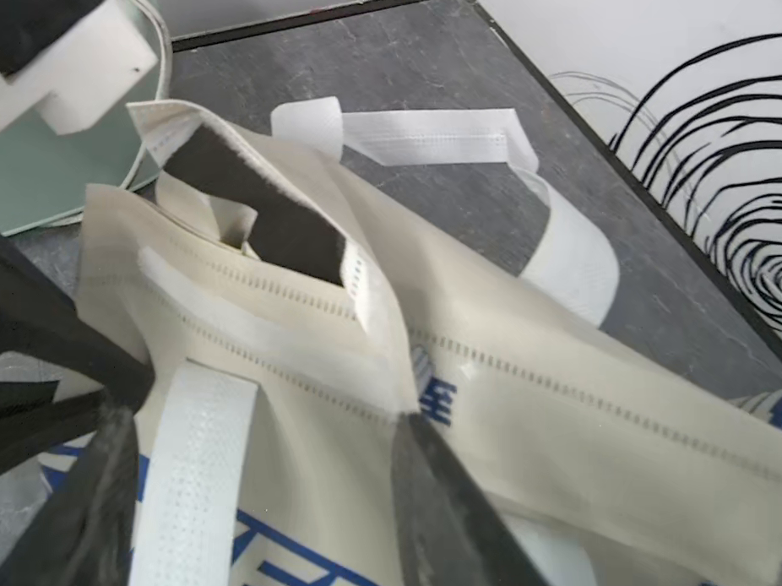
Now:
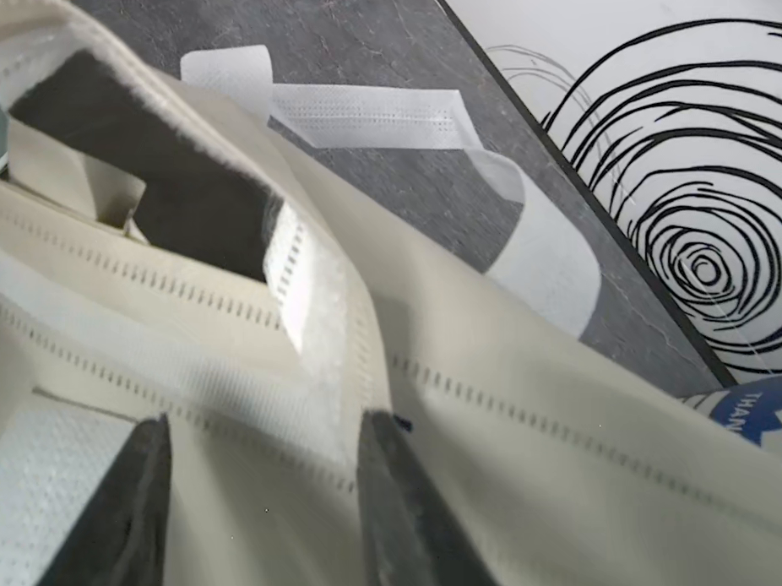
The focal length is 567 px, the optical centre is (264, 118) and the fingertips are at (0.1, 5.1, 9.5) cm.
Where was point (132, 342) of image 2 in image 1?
[251, 327]
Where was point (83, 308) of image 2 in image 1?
[216, 303]
